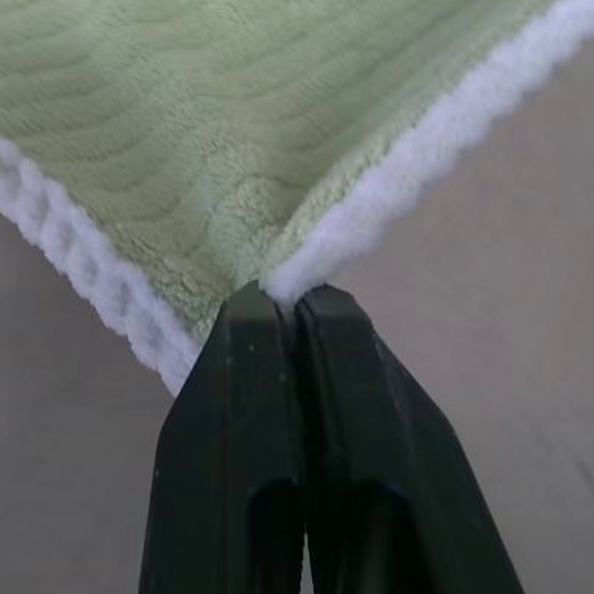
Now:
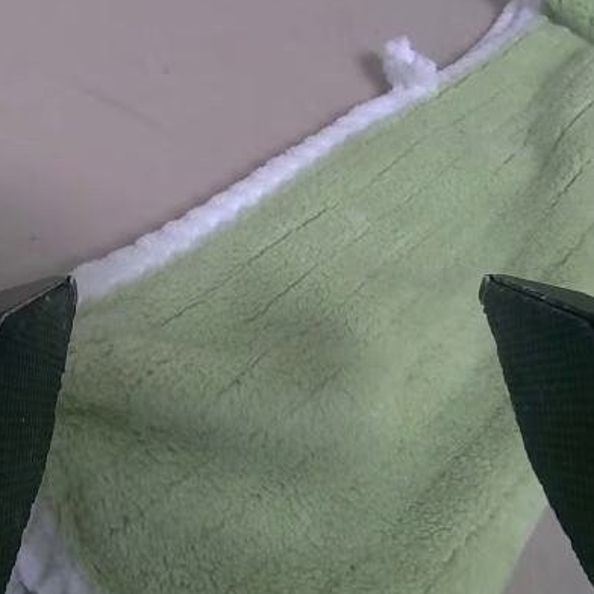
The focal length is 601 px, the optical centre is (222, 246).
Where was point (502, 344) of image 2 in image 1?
on the gripper
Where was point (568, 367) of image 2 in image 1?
on the gripper
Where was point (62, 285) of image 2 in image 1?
on the gripper
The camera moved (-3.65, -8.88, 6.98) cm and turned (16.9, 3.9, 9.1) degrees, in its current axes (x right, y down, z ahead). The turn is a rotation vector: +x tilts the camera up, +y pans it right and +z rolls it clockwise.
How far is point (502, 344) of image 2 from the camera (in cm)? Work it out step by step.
In image 1: it moves with the camera, so can't triangulate
Estimated depth ≈ 9.9 cm
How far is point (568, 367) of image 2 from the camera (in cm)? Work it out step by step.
In image 1: it moves with the camera, so can't triangulate
Estimated depth ≈ 7.8 cm
